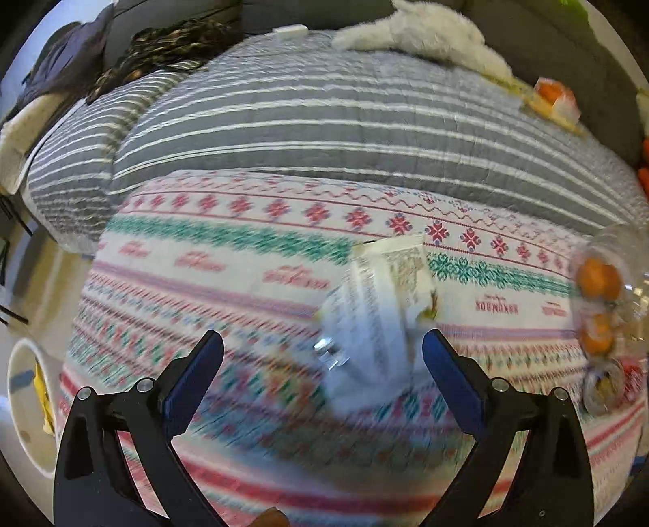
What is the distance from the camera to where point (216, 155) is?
0.195 metres

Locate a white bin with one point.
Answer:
(29, 410)

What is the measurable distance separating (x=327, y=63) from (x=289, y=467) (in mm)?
348

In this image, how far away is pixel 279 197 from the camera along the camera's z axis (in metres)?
0.174

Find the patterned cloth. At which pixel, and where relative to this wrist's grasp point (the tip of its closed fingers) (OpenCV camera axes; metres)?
[211, 292], offset (-0.072, -0.017, 0.018)

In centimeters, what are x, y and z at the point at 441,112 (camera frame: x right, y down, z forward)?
(10.0, -13.1, 16.9)

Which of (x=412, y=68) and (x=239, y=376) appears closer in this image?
(x=239, y=376)

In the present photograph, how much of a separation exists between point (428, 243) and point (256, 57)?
33.0cm

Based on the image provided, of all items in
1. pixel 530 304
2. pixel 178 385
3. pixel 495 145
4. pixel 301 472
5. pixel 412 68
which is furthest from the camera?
pixel 412 68

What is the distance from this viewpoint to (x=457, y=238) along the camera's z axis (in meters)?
0.160

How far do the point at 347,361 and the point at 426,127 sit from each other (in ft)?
0.609

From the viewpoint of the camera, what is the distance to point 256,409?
4.65 inches

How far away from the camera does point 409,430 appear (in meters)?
0.112

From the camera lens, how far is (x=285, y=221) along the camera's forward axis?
16.7 cm

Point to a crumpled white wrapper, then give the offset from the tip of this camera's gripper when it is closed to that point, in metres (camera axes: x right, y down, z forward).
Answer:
(381,308), offset (0.031, -0.011, 0.001)

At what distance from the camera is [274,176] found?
184 millimetres

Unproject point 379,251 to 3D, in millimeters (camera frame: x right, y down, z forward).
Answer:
(34, -8, 151)

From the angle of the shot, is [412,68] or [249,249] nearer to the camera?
[249,249]

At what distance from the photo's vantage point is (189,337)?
135 millimetres

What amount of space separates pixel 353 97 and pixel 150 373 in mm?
260
